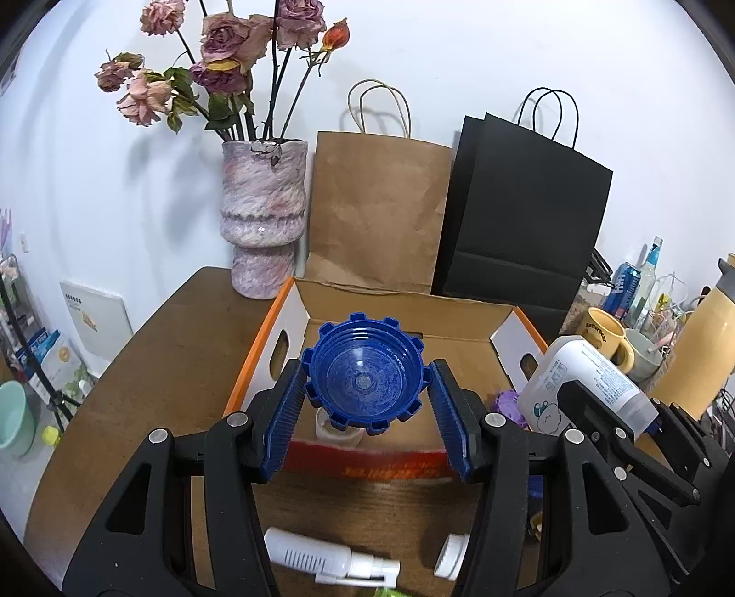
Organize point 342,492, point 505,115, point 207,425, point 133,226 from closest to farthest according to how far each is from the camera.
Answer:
point 342,492, point 207,425, point 505,115, point 133,226

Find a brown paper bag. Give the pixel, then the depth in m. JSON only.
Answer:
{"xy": [376, 211], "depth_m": 0.397}

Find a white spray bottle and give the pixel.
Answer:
[316,557]

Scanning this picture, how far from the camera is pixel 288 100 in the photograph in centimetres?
36.8

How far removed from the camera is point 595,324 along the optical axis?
365 mm

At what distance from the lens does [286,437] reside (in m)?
0.077

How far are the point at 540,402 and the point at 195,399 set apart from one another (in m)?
0.306

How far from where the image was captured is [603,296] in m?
0.401

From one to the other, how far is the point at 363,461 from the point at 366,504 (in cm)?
5.4

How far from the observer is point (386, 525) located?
16.9cm

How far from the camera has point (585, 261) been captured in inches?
14.27

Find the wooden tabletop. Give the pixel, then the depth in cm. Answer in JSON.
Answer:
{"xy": [151, 368], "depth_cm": 25.9}

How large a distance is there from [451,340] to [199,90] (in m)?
0.541

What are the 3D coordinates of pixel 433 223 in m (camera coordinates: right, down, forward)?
(0.100, -0.099, 0.401)

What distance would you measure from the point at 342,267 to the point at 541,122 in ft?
1.445

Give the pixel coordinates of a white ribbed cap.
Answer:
[452, 555]

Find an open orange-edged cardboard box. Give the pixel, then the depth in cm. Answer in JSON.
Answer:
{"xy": [276, 322], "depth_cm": 28.2}

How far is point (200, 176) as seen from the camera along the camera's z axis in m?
0.428

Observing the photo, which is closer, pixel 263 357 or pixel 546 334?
pixel 263 357

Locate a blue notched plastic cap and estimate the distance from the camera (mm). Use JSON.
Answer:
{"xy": [365, 374], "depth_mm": 118}

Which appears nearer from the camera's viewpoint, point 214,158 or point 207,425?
point 207,425

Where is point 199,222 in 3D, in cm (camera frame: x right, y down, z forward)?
(-32.2, -13.2, 47.1)

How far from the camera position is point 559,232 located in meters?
0.349
